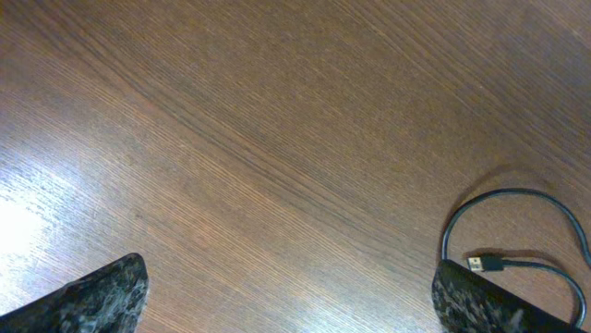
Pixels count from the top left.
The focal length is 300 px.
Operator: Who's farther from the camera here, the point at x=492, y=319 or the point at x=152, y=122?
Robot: The point at x=152, y=122.
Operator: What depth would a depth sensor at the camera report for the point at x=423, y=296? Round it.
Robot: 30cm.
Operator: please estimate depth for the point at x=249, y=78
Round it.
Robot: 27cm.
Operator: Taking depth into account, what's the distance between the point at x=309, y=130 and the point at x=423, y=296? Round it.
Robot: 20cm.
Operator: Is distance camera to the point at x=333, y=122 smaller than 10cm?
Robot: No.
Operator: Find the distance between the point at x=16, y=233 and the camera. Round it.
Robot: 28cm.
